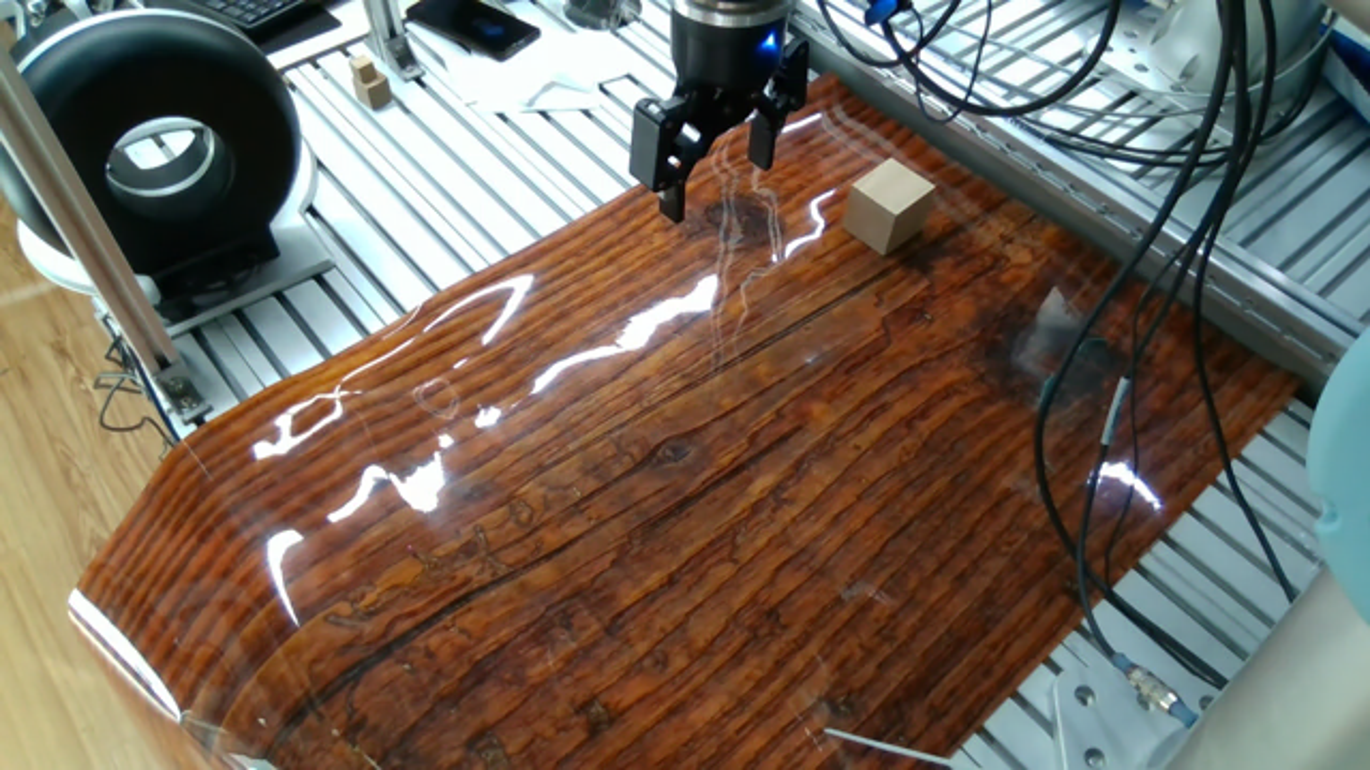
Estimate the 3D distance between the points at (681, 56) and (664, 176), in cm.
8.0
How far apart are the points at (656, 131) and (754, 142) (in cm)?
13.5
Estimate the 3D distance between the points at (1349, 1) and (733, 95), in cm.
38.2
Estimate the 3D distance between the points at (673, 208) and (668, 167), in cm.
4.0
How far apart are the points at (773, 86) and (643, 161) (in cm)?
12.8
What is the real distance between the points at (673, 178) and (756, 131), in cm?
10.1
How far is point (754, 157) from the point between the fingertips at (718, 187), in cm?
4.3
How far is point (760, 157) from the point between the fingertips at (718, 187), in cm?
4.3
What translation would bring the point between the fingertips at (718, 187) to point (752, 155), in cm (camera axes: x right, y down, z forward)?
2.7, -2.8, 1.8
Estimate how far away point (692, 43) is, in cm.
62.1
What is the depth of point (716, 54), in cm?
61.8
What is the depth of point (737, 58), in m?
0.619
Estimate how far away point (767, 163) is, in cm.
75.7
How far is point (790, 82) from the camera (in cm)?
71.4
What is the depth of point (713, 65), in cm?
62.4
